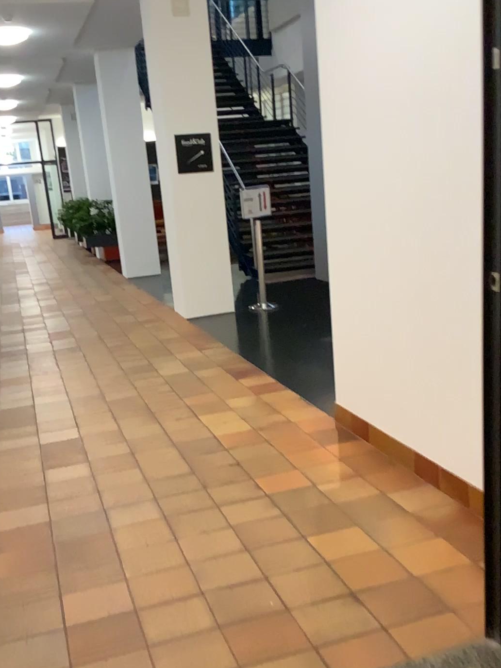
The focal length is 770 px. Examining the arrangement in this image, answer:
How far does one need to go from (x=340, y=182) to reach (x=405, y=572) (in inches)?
85.8

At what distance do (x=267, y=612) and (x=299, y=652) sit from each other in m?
0.28

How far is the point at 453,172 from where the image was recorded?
3.16 m

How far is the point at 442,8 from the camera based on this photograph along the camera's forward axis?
10.1ft

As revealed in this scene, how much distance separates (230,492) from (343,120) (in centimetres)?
199

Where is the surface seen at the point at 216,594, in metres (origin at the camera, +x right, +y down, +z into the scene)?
(-0.13, 0.97, 2.83)

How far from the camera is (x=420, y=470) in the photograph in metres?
3.81

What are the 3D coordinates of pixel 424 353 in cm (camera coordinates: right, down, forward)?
(81, 9, 358)

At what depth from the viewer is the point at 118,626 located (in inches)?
105

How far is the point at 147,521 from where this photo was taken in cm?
355

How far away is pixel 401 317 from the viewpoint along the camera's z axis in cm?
375

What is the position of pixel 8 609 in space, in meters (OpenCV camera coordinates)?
(-0.91, 1.03, 2.85)

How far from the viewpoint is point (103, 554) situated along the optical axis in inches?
128

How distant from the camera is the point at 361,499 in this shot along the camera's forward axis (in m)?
3.59

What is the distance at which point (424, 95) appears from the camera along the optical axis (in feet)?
10.8
